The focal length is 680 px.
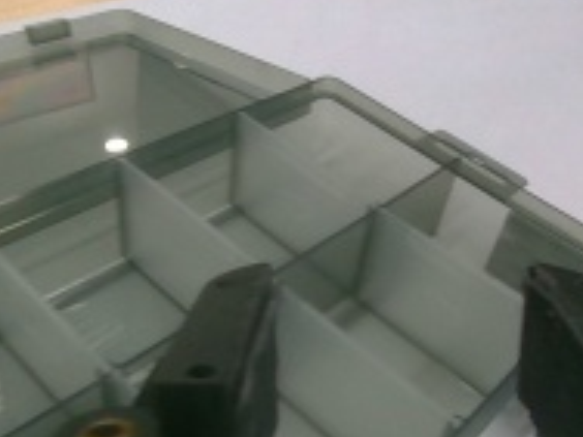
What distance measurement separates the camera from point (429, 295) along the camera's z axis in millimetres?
206

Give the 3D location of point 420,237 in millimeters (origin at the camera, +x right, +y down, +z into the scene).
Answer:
(39, 6, 199)

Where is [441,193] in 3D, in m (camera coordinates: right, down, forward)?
(0.054, -0.009, 0.237)

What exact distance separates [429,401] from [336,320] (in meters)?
0.073

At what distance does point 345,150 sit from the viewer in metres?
0.267

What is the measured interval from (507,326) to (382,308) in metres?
0.047

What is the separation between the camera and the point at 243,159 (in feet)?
0.802

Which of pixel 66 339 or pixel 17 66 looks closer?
pixel 66 339

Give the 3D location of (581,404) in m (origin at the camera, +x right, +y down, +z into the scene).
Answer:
(0.035, 0.022, 0.077)

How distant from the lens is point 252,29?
0.382m

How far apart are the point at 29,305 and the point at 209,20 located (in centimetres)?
25.4

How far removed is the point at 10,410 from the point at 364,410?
0.095 metres

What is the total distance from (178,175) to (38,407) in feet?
0.286

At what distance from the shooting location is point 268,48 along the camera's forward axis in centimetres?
36.8

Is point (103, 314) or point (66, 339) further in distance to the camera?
point (103, 314)

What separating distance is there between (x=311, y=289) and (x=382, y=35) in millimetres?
244

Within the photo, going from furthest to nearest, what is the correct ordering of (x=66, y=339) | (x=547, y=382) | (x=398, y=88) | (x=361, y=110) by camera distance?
(x=398, y=88) > (x=361, y=110) > (x=66, y=339) > (x=547, y=382)

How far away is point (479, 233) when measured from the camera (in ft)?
0.798

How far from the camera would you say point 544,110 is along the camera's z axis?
0.359 metres

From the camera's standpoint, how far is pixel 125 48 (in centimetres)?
33.5

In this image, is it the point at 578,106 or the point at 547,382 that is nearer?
the point at 547,382

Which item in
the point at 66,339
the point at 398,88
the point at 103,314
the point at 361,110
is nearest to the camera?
the point at 66,339

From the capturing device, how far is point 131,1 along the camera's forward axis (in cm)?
39.1
